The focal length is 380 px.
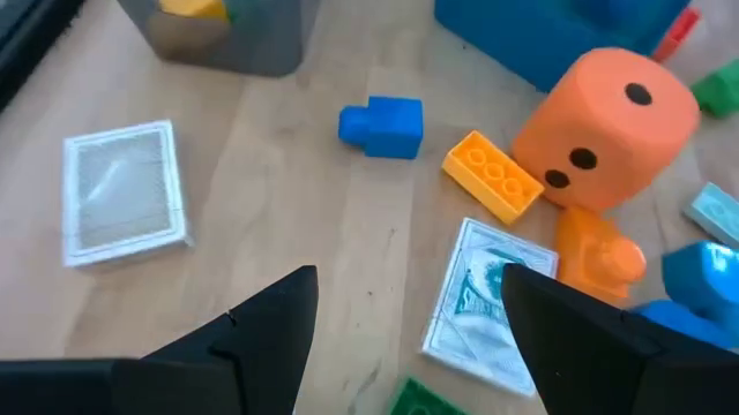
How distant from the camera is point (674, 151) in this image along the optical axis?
0.211m

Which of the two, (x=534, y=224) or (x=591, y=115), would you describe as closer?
(x=591, y=115)

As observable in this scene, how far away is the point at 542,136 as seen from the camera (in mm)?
241

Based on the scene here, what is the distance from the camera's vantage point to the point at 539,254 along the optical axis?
23.9 cm

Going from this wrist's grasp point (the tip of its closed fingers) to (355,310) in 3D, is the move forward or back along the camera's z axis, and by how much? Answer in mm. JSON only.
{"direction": "forward", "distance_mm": 122}

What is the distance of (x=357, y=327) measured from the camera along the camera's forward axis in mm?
227

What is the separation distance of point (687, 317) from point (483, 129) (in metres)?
0.182

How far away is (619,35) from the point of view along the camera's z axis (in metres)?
0.355

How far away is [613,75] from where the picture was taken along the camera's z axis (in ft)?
0.742

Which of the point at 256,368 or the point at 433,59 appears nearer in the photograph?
the point at 256,368

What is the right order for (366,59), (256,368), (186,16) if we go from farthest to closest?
(366,59) > (186,16) > (256,368)

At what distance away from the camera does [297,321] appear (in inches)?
3.38

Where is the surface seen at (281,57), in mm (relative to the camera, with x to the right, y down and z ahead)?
(-70, -119, 286)

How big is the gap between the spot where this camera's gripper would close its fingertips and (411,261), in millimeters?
141

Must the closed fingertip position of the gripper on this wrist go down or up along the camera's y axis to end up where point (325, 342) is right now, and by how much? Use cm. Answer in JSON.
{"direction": "down", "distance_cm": 5.9}

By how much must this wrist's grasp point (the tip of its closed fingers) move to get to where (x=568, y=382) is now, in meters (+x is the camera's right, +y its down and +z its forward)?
(0.030, 0.016, -0.034)

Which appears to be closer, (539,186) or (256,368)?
(256,368)

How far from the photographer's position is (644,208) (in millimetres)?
285

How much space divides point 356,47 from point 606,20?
9.67 inches

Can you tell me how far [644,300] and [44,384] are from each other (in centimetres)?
31.1

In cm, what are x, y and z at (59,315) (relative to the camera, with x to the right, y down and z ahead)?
(-18.1, 6.0, 21.4)

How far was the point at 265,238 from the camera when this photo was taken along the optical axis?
24.6 centimetres

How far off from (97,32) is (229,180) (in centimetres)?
18.5

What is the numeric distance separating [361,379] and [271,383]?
15.7 cm

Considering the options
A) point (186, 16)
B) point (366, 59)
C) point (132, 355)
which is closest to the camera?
point (132, 355)

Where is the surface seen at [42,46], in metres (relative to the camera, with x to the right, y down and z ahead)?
(-0.257, -0.128, 0.288)

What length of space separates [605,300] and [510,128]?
151mm
